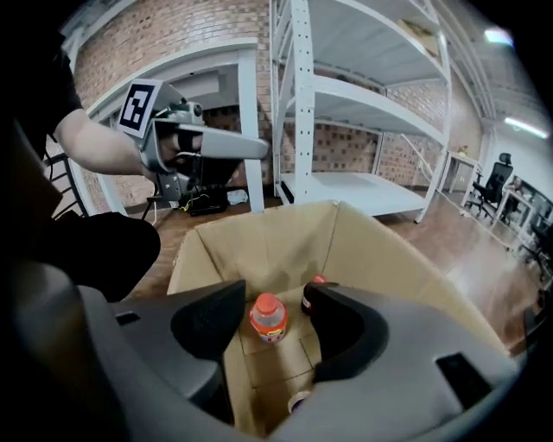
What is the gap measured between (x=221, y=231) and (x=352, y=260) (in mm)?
286

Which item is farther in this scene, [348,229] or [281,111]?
[281,111]

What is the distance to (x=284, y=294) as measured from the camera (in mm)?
363

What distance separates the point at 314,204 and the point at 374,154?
4.003ft

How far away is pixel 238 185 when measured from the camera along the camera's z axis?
100.2cm

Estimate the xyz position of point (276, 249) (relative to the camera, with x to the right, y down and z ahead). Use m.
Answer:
(-0.001, 0.071, 0.295)

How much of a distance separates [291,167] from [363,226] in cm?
85.7

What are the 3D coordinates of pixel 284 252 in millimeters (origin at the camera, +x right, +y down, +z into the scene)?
(20, 83, 308)

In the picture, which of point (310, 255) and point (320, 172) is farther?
point (320, 172)

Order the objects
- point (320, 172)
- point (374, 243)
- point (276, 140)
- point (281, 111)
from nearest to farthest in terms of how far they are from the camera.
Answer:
1. point (374, 243)
2. point (281, 111)
3. point (276, 140)
4. point (320, 172)

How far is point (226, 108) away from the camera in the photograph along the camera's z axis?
721 mm

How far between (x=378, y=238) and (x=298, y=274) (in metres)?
0.235

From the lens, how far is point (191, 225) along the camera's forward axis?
0.756 meters

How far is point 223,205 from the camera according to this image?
2.868 ft

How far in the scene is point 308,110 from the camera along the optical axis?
0.284m

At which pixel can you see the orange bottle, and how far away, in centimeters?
(269, 318), 18.1 centimeters

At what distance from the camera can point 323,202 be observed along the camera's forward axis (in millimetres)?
273

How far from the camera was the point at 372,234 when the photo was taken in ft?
0.682
